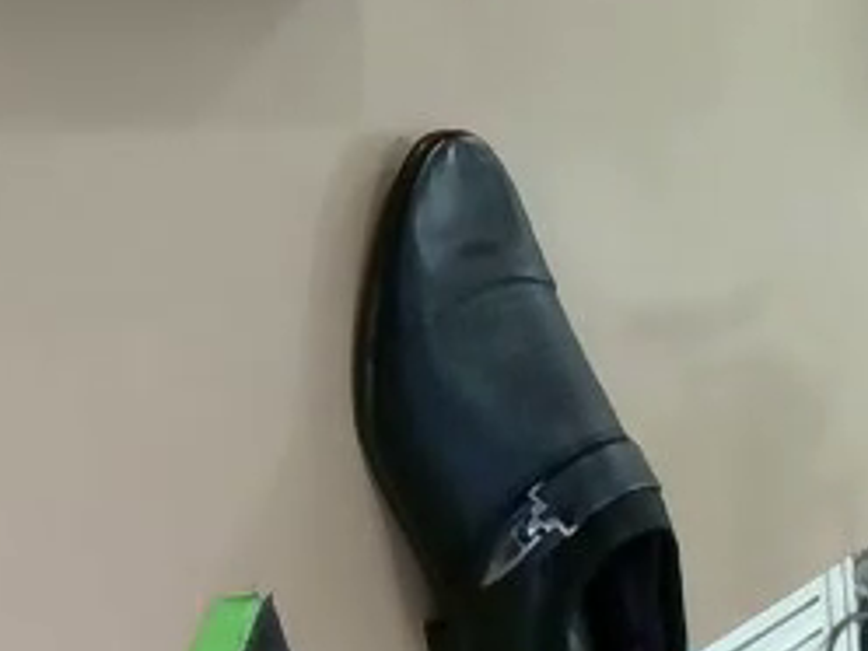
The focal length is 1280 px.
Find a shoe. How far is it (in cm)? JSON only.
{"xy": [519, 491], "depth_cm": 48.0}
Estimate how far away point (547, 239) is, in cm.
59.7
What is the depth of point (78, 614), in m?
0.397
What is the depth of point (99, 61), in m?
0.416
